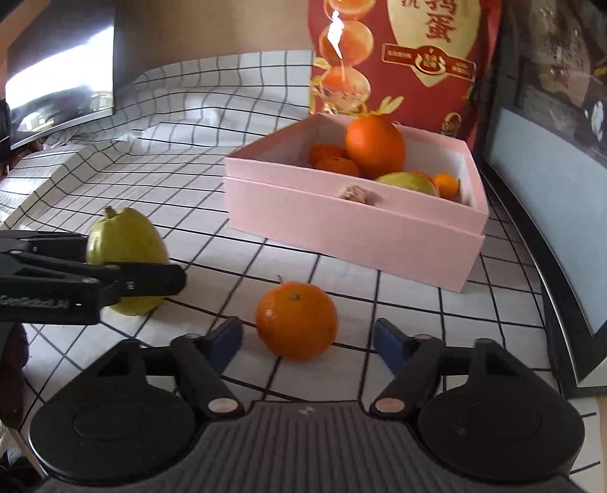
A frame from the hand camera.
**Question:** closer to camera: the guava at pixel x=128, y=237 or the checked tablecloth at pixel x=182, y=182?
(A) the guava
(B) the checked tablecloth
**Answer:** A

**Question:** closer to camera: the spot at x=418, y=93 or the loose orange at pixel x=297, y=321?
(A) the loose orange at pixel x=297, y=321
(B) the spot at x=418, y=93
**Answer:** A

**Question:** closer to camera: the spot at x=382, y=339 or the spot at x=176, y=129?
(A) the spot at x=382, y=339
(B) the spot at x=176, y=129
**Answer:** A

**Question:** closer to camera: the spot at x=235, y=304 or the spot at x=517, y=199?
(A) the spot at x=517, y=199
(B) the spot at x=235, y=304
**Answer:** B

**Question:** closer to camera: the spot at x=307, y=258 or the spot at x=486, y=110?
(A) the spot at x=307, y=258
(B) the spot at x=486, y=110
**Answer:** A

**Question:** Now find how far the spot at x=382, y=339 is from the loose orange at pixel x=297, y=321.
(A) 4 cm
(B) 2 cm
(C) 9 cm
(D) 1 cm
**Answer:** A

